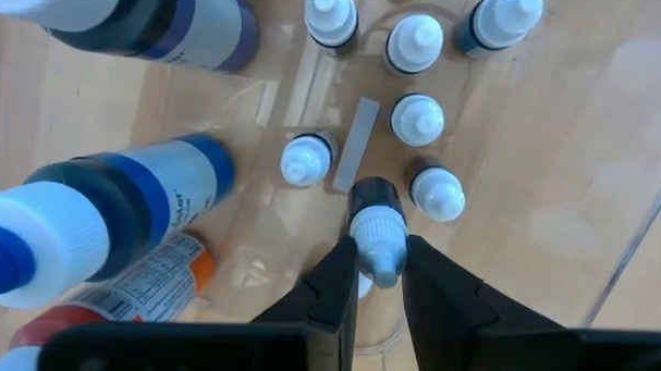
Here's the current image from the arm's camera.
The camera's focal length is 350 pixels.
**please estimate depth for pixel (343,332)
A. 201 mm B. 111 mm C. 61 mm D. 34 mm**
C

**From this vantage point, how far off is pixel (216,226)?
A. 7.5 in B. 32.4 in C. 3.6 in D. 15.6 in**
A

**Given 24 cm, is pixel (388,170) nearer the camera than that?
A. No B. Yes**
B

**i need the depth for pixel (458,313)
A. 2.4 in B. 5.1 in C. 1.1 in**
A

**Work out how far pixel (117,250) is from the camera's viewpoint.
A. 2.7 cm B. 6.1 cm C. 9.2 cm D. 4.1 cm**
C

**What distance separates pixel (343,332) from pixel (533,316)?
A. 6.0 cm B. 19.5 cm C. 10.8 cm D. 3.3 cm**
D

